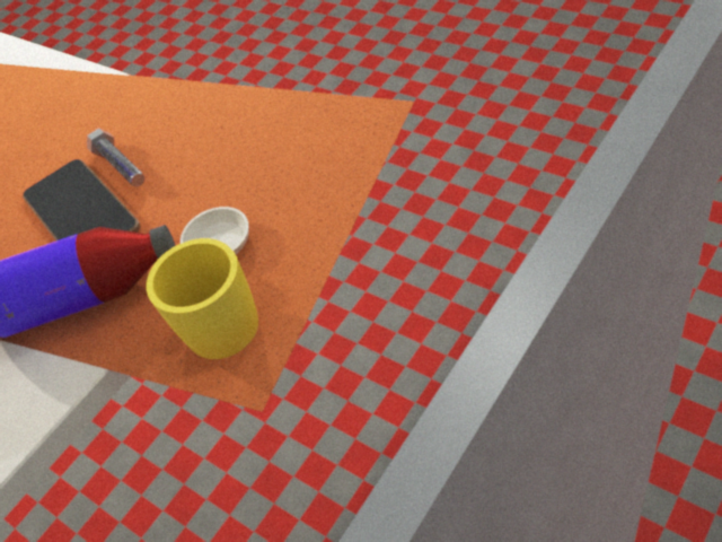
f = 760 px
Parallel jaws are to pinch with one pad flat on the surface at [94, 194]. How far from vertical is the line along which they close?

0 degrees

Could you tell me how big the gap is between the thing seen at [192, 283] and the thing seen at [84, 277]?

0.040 meters

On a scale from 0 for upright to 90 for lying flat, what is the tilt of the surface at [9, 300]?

37 degrees

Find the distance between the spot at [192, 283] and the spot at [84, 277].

0.091 meters

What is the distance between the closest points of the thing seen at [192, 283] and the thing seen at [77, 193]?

0.124 meters

